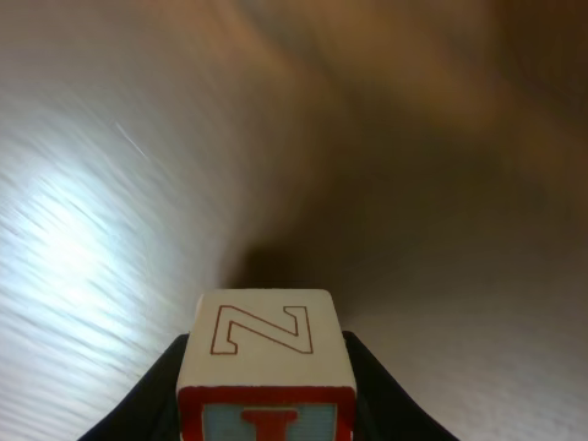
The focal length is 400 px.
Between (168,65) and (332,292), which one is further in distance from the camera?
(332,292)

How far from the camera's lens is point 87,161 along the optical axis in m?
0.10

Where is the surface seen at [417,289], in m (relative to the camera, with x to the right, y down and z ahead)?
(0.034, 0.019, 0.113)

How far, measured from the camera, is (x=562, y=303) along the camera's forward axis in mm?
118

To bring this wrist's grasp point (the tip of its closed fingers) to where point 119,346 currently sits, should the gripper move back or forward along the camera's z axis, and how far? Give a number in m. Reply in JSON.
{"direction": "forward", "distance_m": 0.017}

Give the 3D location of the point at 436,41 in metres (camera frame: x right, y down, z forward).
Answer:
(0.033, -0.041, 0.094)

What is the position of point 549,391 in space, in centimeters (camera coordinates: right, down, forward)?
(7.7, 5.2, 12.7)

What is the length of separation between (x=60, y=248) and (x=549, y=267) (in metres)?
0.13

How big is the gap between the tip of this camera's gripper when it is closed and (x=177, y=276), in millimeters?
33

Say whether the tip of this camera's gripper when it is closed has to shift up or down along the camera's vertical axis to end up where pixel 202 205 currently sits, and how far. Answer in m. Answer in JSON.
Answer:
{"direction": "up", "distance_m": 0.038}

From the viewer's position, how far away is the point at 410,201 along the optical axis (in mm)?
105

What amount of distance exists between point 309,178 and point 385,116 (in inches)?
0.92

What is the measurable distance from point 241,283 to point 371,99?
0.06 meters

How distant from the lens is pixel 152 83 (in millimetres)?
91

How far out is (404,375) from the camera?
4.79 inches

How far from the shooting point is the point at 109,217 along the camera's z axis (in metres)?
0.10

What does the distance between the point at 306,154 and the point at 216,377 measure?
0.06 meters

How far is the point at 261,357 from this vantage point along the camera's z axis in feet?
0.24

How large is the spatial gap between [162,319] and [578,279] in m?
0.12

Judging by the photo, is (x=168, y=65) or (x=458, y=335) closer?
(x=168, y=65)

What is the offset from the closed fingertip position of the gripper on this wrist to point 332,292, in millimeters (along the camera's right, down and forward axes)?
(19, -15, 17)

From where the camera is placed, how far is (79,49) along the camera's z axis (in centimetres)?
8.7

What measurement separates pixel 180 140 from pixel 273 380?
6.0 cm

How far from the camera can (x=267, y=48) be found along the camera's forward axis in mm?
91
